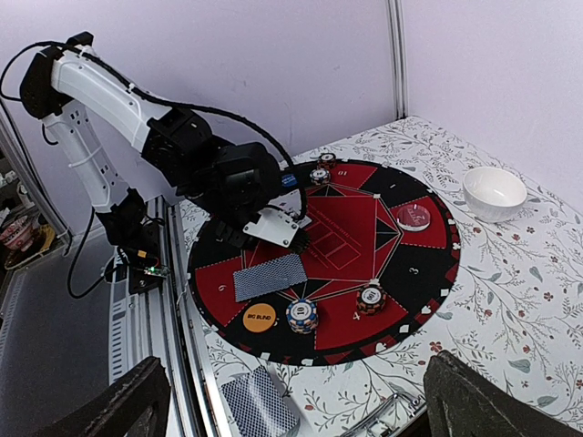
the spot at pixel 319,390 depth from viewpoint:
33.5 cm
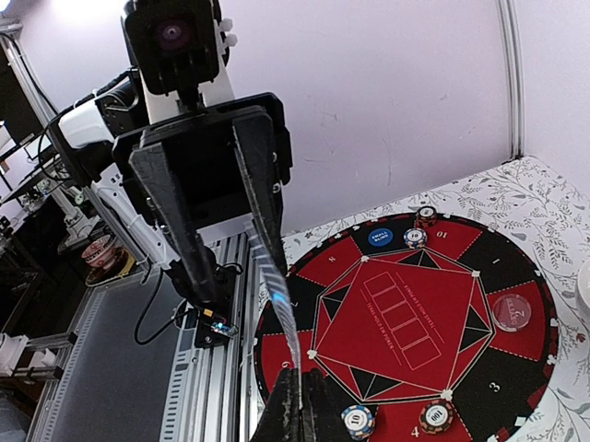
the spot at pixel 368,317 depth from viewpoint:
46.4 cm
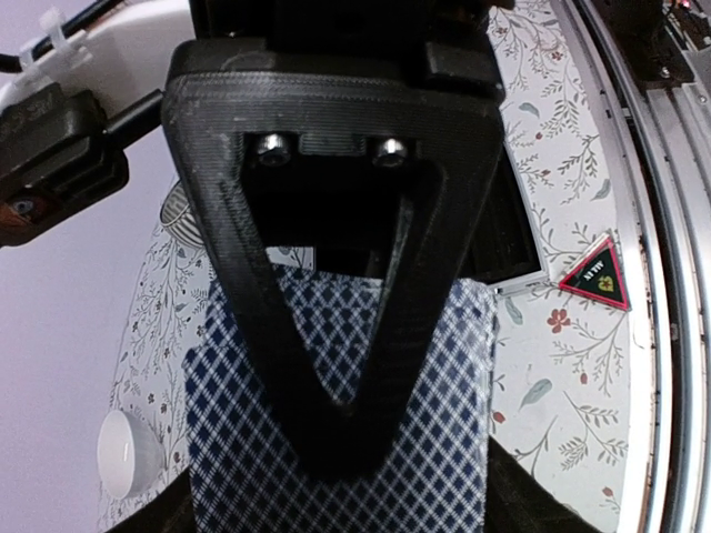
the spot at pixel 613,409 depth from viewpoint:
21.1 cm
